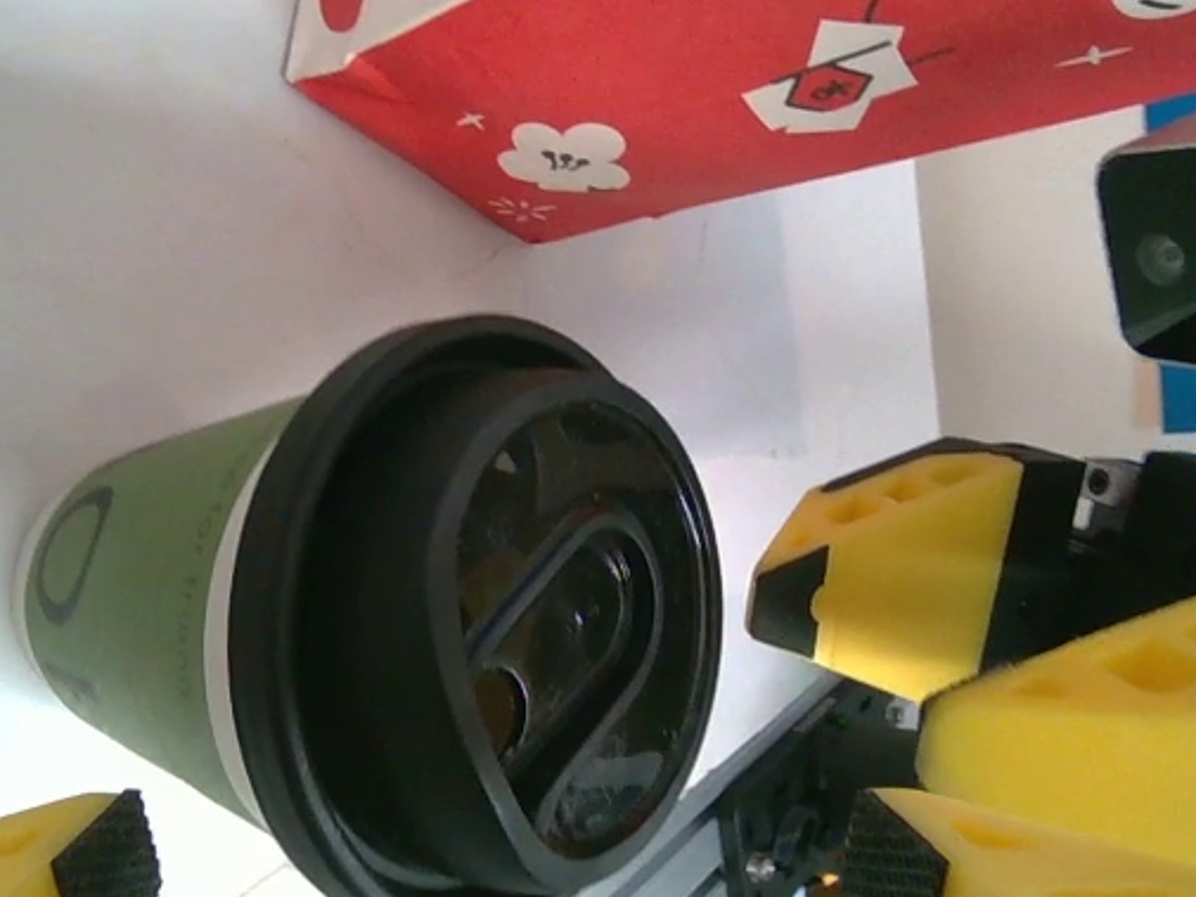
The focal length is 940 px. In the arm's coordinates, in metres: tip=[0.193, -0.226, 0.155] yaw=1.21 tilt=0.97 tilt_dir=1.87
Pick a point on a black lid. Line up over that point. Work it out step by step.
Black lid: at (474, 599)
Going straight down, the gripper lands at: (330, 797)
Gap right in the picture ≈ 0.016 m
Gap up in the picture ≈ 0.023 m
Picture right, in the arm's axes = (cos(yaw), sin(yaw)) = (cos(1.21), sin(1.21)) = (0.353, 0.936)
Picture up, in the arm's axes = (-sin(yaw), cos(yaw)) = (-0.936, 0.353)
Move = gap right * picture right + gap up * picture up = 0.016 * (0.353, 0.936) + 0.023 * (-0.936, 0.353) = (-0.016, 0.023) m
Target = tip + move = (0.193, -0.226) + (-0.016, 0.023) = (0.177, -0.203) m
Distance to move = sqrt((-0.016)^2 + 0.023^2) = 0.028 m
Lined up already (within 0.02 m)? 0.028 >= 0.02, so no
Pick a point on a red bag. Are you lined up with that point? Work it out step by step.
Red bag: at (586, 76)
Going straight down, the gripper lands at: (330, 797)
Gap right in the picture ≈ 0.102 m
Gap up in the picture ≈ 0.142 m
Picture right, in the arm's axes = (cos(yaw), sin(yaw)) = (cos(1.21), sin(1.21)) = (0.353, 0.936)
Picture up, in the arm's axes = (-sin(yaw), cos(yaw)) = (-0.936, 0.353)
Move = gap right * picture right + gap up * picture up = 0.102 * (0.353, 0.936) + 0.142 * (-0.936, 0.353) = (-0.097, 0.146) m
Target = tip + move = (0.193, -0.226) + (-0.097, 0.146) = (0.096, -0.080) m
Distance to move = sqrt((-0.097)^2 + 0.146^2) = 0.175 m
Lined up (within 0.02 m)? 0.175 >= 0.02, so no
